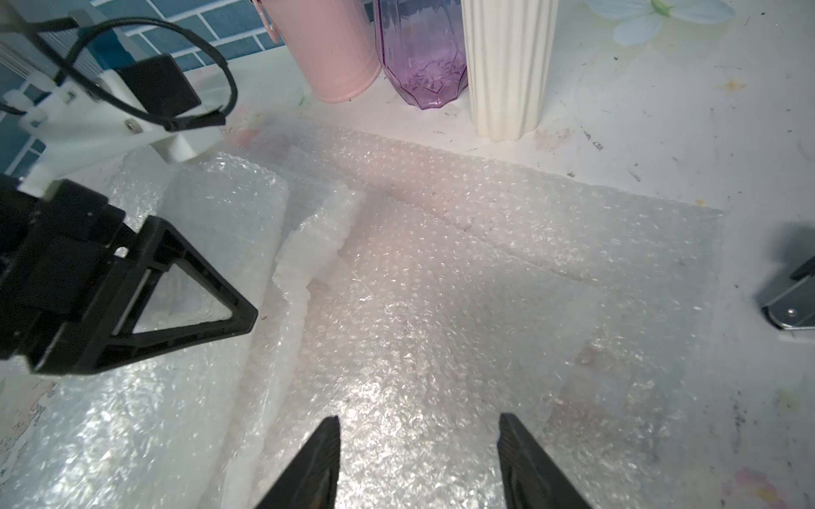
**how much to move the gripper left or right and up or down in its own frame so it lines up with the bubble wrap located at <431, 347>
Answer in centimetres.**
1 cm right; 5 cm down

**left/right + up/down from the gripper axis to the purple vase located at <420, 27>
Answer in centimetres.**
1 cm right; 14 cm up

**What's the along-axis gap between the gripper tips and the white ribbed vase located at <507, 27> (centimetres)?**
roughly 15 cm

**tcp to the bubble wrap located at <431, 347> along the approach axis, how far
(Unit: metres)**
roughly 0.09 m

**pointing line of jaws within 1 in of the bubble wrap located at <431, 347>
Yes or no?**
no

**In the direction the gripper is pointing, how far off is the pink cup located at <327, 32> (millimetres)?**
roughly 273 mm

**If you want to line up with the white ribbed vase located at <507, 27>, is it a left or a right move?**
right

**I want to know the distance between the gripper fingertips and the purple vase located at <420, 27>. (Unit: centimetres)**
roughly 26 cm

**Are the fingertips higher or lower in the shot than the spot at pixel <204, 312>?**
lower

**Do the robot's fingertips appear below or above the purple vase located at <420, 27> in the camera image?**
below

